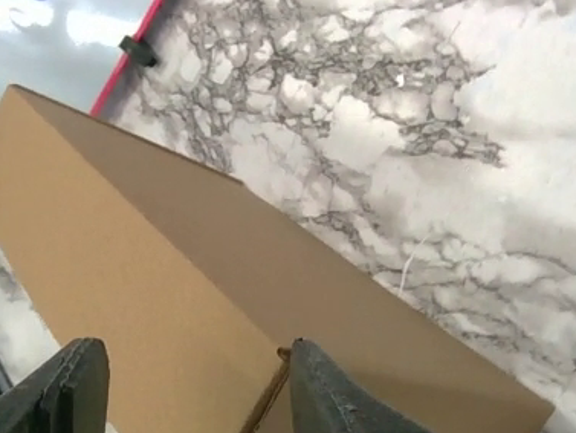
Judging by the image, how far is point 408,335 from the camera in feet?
0.914

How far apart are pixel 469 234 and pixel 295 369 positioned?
0.243 meters

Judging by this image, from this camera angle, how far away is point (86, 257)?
252mm

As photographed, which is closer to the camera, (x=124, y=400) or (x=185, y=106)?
(x=124, y=400)

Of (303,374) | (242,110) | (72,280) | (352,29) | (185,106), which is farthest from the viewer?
(185,106)

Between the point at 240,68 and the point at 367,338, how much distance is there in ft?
1.085

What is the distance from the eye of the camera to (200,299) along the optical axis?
0.665ft

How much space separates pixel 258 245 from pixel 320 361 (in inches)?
6.93

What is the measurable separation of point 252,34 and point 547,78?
24.0cm

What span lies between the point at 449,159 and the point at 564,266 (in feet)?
0.288

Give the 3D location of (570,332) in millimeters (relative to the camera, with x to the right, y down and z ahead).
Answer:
(127, 53, 309)

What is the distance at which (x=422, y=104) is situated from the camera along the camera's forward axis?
39.8 cm

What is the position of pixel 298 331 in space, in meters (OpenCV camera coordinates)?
(0.003, 0.035, 0.201)

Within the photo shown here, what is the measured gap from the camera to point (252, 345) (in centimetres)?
18.3

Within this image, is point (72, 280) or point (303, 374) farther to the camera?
point (72, 280)

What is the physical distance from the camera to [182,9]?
23.50 inches

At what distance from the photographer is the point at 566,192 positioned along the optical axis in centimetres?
32.9

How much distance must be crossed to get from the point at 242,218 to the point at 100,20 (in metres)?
0.337

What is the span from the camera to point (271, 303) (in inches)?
8.50

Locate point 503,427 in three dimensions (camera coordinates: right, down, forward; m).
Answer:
(0.088, 0.087, 0.276)

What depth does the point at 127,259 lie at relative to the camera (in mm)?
234

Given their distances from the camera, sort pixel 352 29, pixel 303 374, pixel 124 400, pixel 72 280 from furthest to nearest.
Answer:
1. pixel 352 29
2. pixel 72 280
3. pixel 124 400
4. pixel 303 374

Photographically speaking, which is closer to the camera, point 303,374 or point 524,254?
point 303,374
